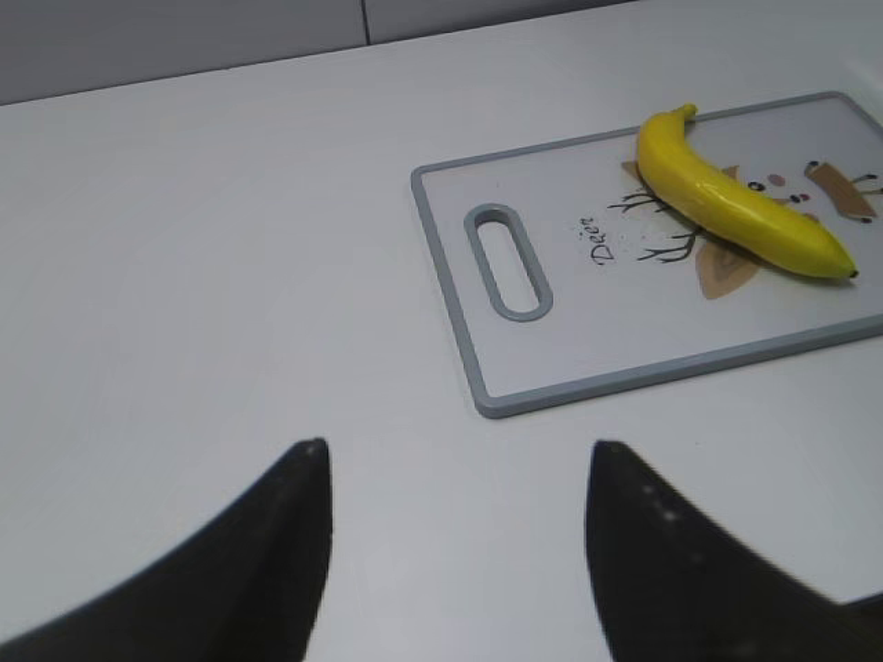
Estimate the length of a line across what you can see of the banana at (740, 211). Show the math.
Actual size: about 15.8 cm
Endpoints: (645, 122), (808, 275)
Apparent size = sqrt((808 - 645)^2 + (275 - 122)^2) = 224 px
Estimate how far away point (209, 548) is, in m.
0.081
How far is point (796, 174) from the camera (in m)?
0.497
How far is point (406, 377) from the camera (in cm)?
40.7
